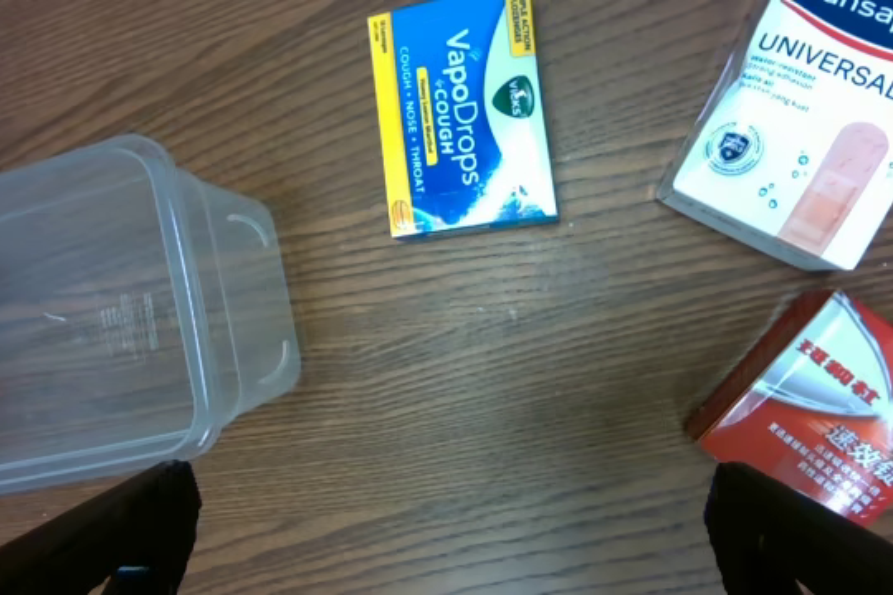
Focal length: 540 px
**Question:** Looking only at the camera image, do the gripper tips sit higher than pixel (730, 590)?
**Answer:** yes

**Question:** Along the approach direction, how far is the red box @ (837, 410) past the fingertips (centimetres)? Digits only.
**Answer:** 11

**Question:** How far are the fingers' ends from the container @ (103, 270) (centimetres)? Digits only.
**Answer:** 32

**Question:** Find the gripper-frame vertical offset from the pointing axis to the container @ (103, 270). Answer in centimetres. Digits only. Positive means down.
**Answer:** 5

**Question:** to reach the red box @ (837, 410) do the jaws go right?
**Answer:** yes

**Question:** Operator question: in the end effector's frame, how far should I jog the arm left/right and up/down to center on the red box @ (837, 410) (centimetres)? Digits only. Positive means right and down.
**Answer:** 16, 6

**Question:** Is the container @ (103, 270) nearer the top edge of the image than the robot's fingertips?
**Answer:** yes

